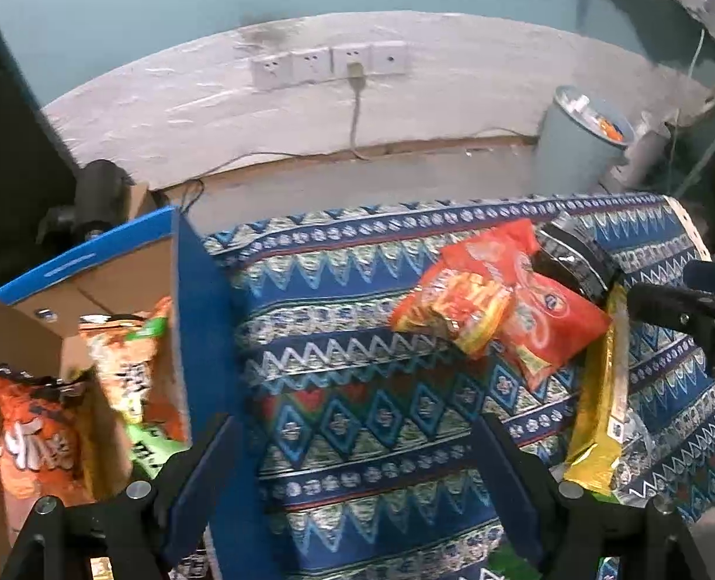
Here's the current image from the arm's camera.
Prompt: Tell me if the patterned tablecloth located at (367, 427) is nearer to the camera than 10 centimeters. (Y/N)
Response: N

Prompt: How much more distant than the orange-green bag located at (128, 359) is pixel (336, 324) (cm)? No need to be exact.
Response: Pixel (336, 324) sits deeper in the scene than the orange-green bag located at (128, 359), by 9 centimeters.

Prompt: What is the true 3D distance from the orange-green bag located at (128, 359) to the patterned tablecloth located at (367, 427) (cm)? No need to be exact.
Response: The segment joining the orange-green bag located at (128, 359) and the patterned tablecloth located at (367, 427) has a length of 18 centimeters.

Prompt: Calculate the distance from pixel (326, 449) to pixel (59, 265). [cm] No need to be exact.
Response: Straight-line distance, pixel (326, 449) to pixel (59, 265): 26 centimeters.

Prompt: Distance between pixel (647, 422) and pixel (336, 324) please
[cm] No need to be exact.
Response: distance from pixel (647, 422) to pixel (336, 324) is roughly 33 centimeters

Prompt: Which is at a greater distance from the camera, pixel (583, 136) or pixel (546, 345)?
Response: Of the two, pixel (583, 136) and pixel (546, 345), the farther is pixel (583, 136).

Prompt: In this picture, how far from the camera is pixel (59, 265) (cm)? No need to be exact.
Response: Pixel (59, 265) has a depth from the camera of 21 centimeters.

